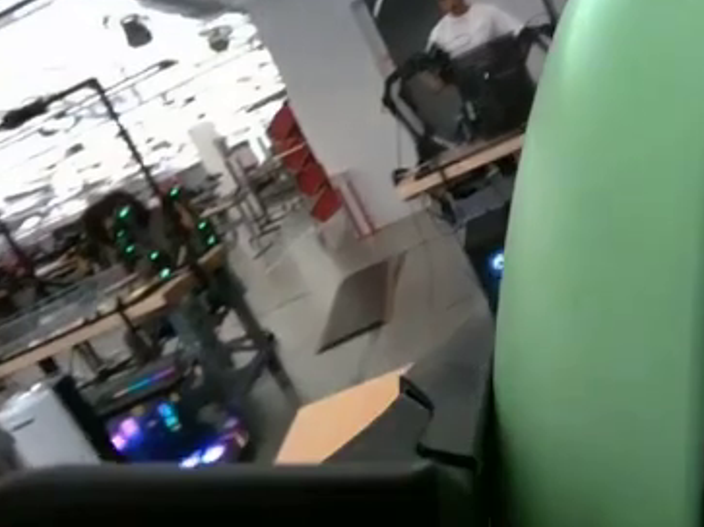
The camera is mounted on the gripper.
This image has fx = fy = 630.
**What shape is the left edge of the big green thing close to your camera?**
Smoothly curved

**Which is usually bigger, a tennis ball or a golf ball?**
A tennis ball

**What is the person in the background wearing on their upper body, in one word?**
Shirt

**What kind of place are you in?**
A workshop or lab

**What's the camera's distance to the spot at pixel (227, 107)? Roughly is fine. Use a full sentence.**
The distance between the lens and the spot at pixel (227, 107) is 4.6 metres.

